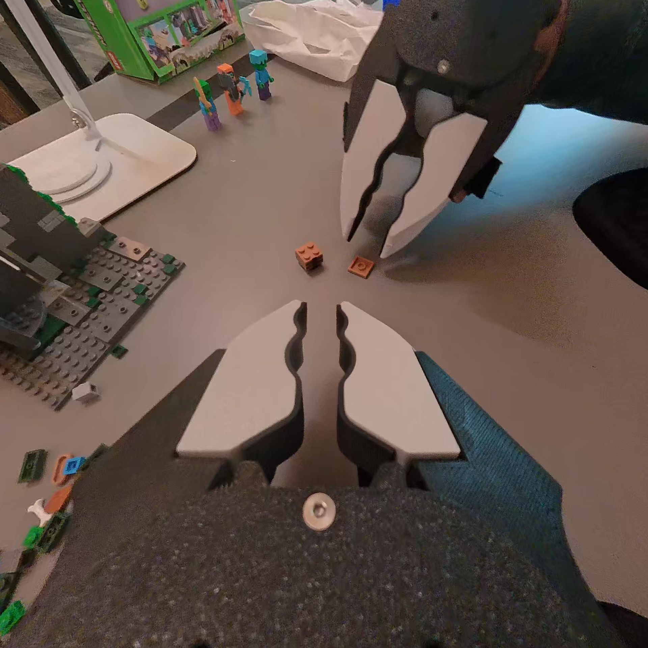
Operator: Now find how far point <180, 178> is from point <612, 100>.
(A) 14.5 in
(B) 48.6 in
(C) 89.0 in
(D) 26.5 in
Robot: (A) 14.5 in
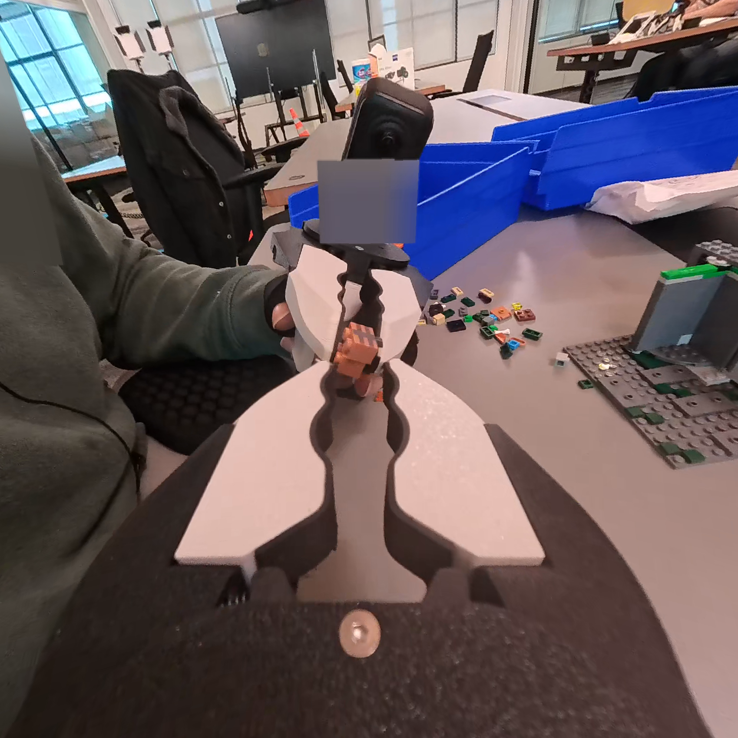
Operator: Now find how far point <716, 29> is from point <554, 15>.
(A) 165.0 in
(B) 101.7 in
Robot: (A) 165.0 in
